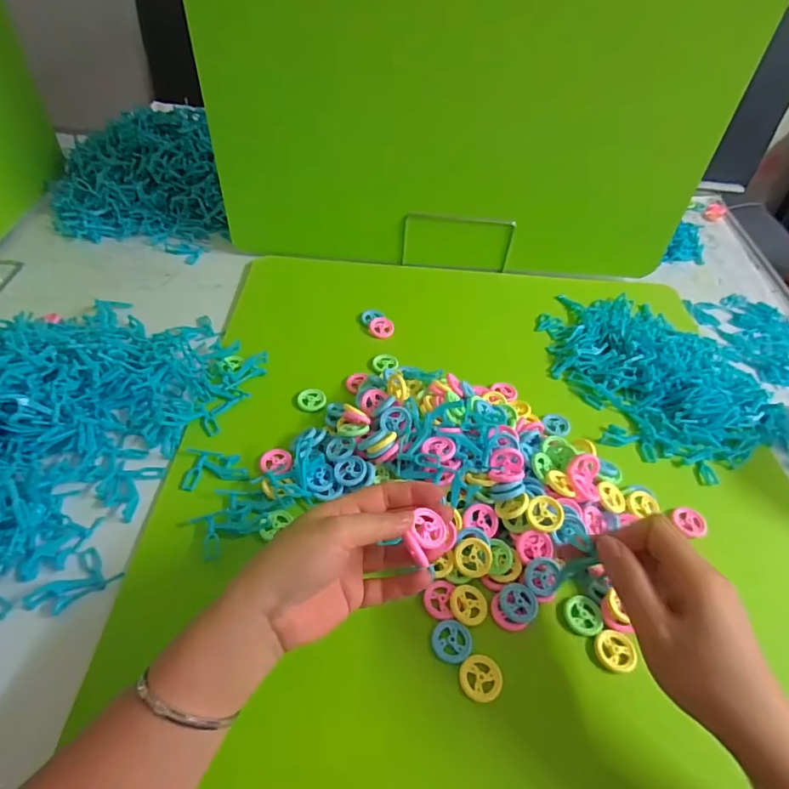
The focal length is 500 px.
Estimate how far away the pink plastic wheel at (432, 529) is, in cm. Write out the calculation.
Edges: (429, 508), (429, 550)
True span ~ 2.9 cm
Span in pixels = 550 - 508 = 42 px
Distance from the camera = focal length * true span / span in pixels = 500 * 2.9 / 42 = 34.5 cm
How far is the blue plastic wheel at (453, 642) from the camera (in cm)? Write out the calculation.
Edges: (451, 620), (451, 664)
True span ~ 3.4 cm
Span in pixels = 664 - 620 = 44 px
Distance from the camera = focal length * true span / span in pixels = 500 * 3.4 / 44 = 38.6 cm
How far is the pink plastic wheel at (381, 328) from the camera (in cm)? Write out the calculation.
Edges: (367, 328), (394, 328)
True span ~ 3.3 cm
Span in pixels = 394 - 367 = 27 px
Distance from the camera = focal length * true span / span in pixels = 500 * 3.3 / 27 = 61.1 cm
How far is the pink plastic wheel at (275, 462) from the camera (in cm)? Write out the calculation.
Edges: (258, 461), (292, 461)
True span ~ 3.2 cm
Span in pixels = 292 - 258 = 34 px
Distance from the camera = focal length * true span / span in pixels = 500 * 3.2 / 34 = 47.1 cm
